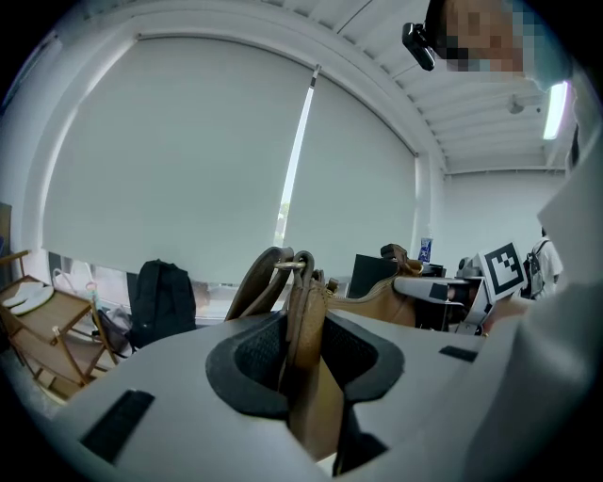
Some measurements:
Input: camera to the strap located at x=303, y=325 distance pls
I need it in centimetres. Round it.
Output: The camera is 9 cm from the strap located at x=303, y=325.
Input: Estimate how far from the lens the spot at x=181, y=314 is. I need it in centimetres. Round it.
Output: Approximately 51 cm.
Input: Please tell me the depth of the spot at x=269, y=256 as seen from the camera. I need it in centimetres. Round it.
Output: 10 cm from the camera.
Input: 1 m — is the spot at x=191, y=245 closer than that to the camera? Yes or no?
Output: yes
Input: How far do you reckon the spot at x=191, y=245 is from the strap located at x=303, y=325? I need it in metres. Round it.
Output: Estimated: 0.79 m.
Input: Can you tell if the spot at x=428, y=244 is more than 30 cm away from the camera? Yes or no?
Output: yes
